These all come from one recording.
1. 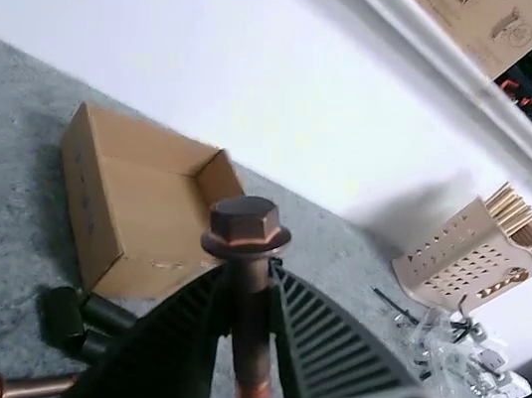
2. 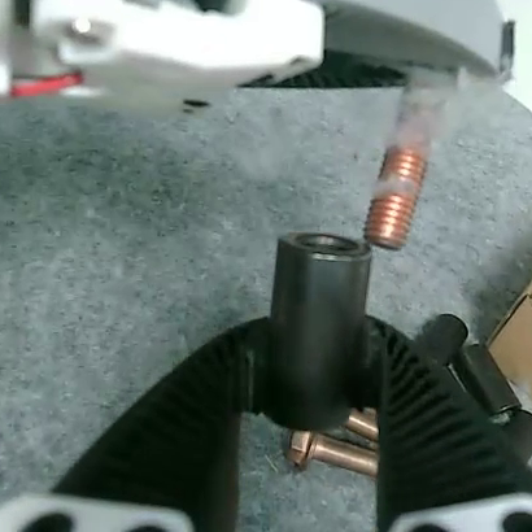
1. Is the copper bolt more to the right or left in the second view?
right
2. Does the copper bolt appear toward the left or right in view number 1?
left
